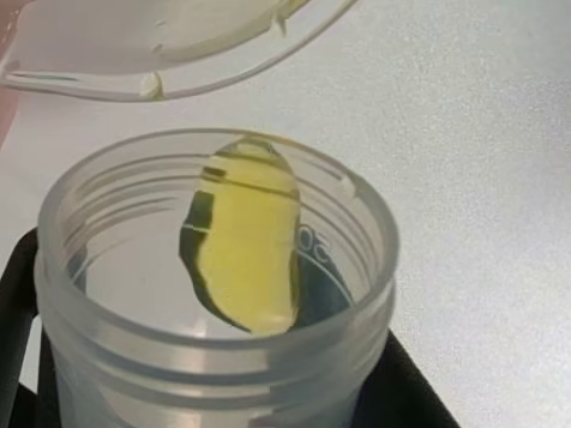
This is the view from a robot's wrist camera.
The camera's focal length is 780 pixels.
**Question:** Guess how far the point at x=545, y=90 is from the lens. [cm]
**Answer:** 20.0 centimetres

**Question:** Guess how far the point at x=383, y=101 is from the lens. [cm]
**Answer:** 21.2 centimetres

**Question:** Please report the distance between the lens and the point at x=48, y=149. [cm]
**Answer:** 25.9 centimetres

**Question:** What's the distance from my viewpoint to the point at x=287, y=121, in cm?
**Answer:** 22.3 centimetres

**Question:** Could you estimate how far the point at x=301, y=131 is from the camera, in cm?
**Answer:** 22.4 centimetres

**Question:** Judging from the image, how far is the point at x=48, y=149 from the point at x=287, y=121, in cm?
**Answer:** 8.9 centimetres

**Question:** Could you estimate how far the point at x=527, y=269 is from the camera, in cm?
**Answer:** 22.9 centimetres

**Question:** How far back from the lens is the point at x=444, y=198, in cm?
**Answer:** 22.4 centimetres

